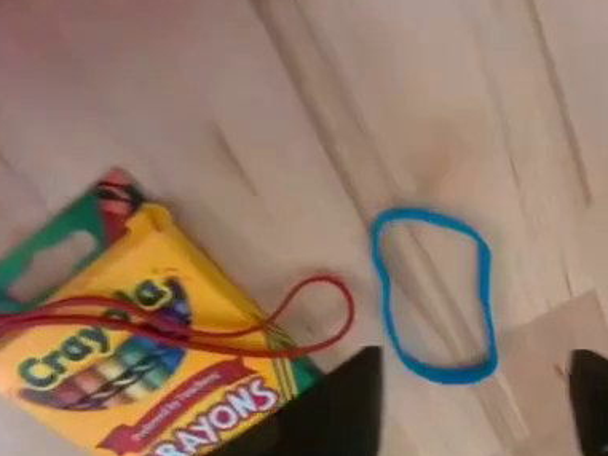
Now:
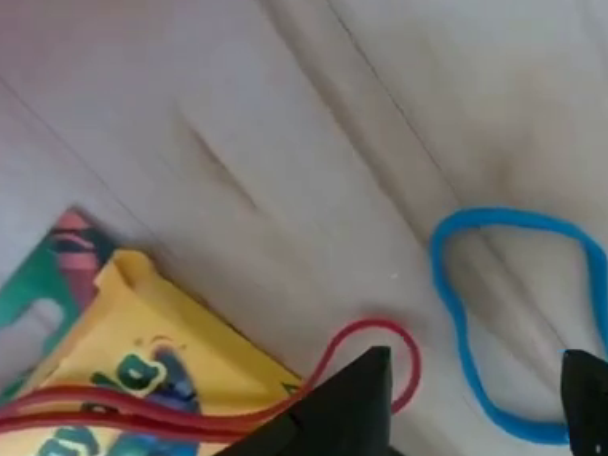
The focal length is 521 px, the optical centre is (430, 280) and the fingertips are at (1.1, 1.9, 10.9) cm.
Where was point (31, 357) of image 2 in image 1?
[63, 273]
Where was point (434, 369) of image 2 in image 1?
[363, 318]
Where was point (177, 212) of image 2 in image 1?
[194, 182]
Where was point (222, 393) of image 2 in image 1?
[210, 315]
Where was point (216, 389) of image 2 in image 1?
[206, 312]
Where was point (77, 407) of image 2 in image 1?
[99, 313]
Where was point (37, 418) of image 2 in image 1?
[65, 318]
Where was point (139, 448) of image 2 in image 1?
[140, 351]
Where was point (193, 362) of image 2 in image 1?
[193, 290]
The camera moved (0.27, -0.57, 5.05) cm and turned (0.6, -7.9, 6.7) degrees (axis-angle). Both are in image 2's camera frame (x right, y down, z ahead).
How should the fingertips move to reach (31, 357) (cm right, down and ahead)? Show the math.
Match in image 1: (63, 273)
Lens distortion: small
With the camera's turn undone = (63, 273) rotated by (-0.6, 7.9, -6.7) degrees = (163, 314)
Disparity in x = 163 - 31 = 132 px
Pixels from centre = 163 - 430 = -267 px
Depth = (focal length · move right - pixels from centre · move ahead) / disparity = (521 · 0.27 - (-267) · 5.05) / 132 = (140.67 - (-1348.35)) / 132 = 1489.02 / 132 = 11.3 cm
Right of the camera = (x - centre x) · depth / focal length = (31 - 430) · 11.3 / 521 = -8.7 cm
Down from the camera = (y - centre y) · depth / focal length = (357 - 280) · 11.3 / 521 = 1.7 cm
From the fingertips = (right, down, depth) - fingertips = (-8.7, 1.7, 11.3) - (1.1, 1.9, 10.9) = (-9.8, -0.2, 0.4) cm
If I closed now, would that point be between the fingertips? no
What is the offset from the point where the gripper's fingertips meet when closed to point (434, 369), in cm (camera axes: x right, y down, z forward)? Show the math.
Match in image 1: (363, 318)
Lens distortion: small
With the camera's turn undone = (363, 318) rotated by (-0.6, 7.9, -6.7) degrees = (440, 327)
Disparity in y = 327 - 369 = -42 px
Pixels from centre = 327 - 280 = 47 px
Depth = (focal length · move down - pixels from centre · move ahead) / disparity = (521 · (-0.57) - 47 · 5.05) / (-42) = (-296.97 - 237.35) / (-42) = -534.32 / (-42) = 12.7 cm
Right of the camera = (x - centre x) · depth / focal length = (434 - 430) · 12.7 / 521 = 0.1 cm
Down from the camera = (y - centre y) · depth / focal length = (369 - 280) · 12.7 / 521 = 2.2 cm
From the fingertips = (right, down, depth) - fingertips = (0.1, 2.2, 12.7) - (1.1, 1.9, 10.9) = (-1.0, 0.3, 1.8) cm
If I closed now, would that point be between the fingertips? no
